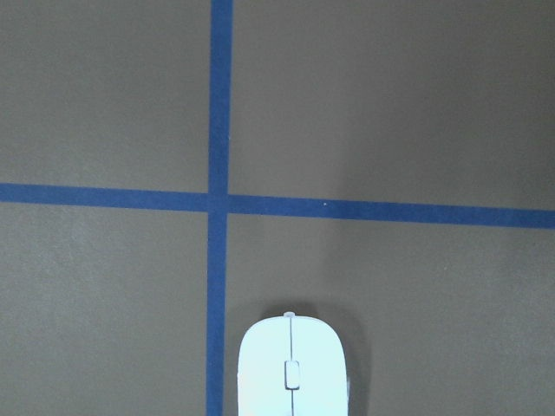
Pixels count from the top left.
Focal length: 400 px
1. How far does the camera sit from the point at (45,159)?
Approx. 20.3 cm
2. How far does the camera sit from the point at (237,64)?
Approx. 19.0 cm
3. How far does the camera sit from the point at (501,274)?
Approx. 21.5 cm
